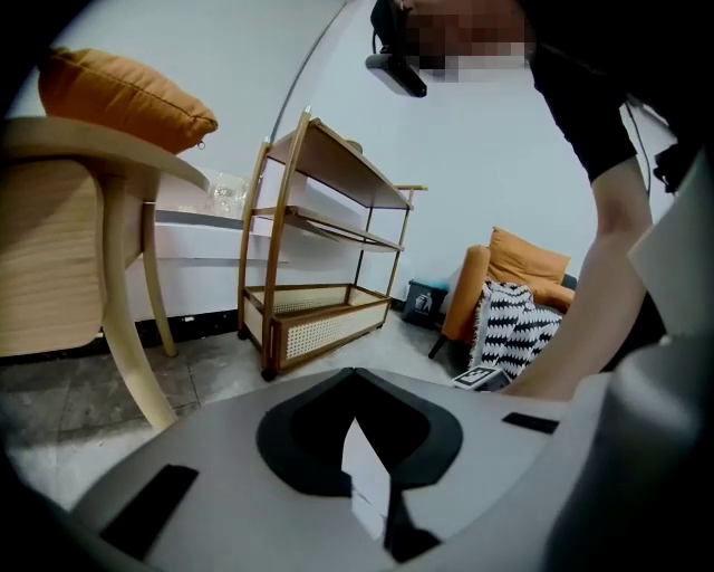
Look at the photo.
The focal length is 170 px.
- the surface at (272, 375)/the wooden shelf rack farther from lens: the wooden shelf rack
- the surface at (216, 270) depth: 46.6 centimeters
